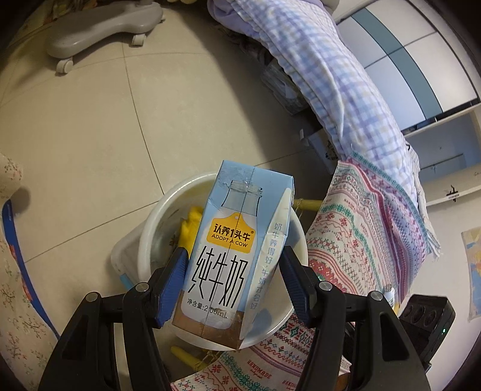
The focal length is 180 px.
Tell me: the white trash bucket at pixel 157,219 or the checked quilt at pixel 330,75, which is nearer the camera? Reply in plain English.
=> Measured from the camera, the closer of the white trash bucket at pixel 157,219 and the checked quilt at pixel 330,75 is the white trash bucket.
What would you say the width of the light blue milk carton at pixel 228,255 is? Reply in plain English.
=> The real width of the light blue milk carton at pixel 228,255 is roughly 49mm.
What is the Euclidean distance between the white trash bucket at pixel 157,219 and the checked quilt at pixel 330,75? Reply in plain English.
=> The distance separating the white trash bucket at pixel 157,219 and the checked quilt at pixel 330,75 is roughly 546mm.
